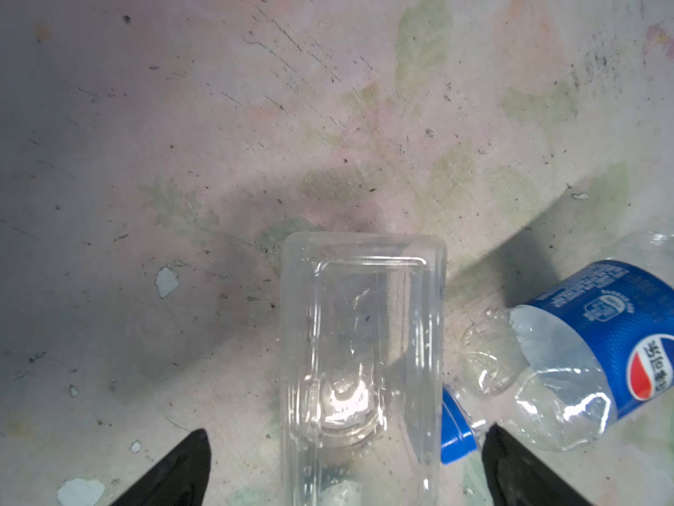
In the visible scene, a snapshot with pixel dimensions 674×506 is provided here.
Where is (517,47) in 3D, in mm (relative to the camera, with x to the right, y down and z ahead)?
(97, -103, 155)

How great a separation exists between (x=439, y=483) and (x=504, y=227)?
139 millimetres

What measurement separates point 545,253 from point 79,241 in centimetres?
23.4

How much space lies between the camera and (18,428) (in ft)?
0.401

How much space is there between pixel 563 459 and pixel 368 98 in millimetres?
229

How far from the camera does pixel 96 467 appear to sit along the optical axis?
0.415 ft

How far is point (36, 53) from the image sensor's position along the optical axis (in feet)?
0.407

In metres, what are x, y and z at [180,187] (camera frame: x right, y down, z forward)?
(-0.070, -0.027, 0.132)

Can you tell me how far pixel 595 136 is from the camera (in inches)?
6.43

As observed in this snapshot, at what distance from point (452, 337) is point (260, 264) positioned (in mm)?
109

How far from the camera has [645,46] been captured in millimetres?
167

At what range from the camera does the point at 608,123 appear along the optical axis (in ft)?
0.540

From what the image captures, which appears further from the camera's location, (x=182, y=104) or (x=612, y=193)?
(x=612, y=193)

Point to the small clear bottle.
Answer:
[362, 332]

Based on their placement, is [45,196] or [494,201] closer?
[45,196]

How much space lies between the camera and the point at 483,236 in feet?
0.504

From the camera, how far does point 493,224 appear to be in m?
0.154
